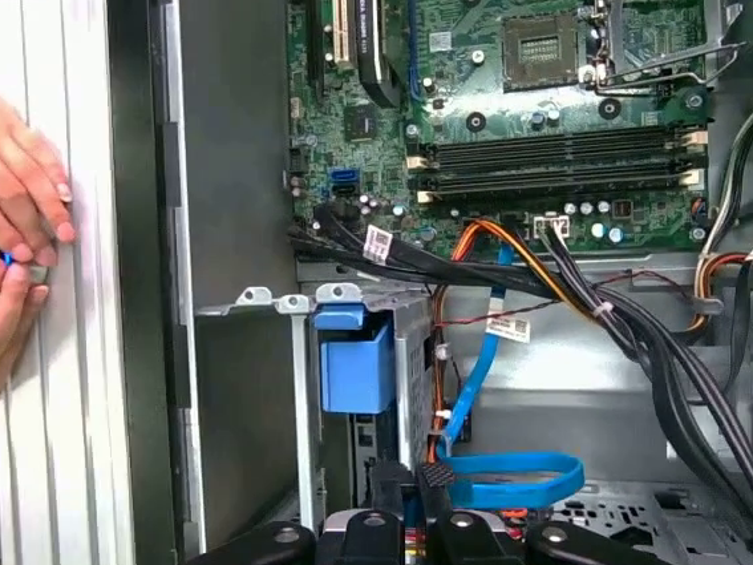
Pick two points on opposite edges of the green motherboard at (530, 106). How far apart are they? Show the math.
Physical size ≈ 24.6 cm
Endpoints: (290, 106), (709, 106)
Apparent size = 709 − 290 = 419 px
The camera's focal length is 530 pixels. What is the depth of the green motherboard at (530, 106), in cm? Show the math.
Distance from the camera = focal length × physical size / apparent size = 530 × 24.6 / 419 = 31.1 cm
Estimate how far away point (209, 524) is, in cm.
20.8
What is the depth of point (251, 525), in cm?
27.2
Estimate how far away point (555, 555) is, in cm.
10.3
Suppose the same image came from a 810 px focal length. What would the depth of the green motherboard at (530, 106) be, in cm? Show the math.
Distance from the camera = focal length × physical size / apparent size = 810 × 24.6 / 419 = 47.6 cm
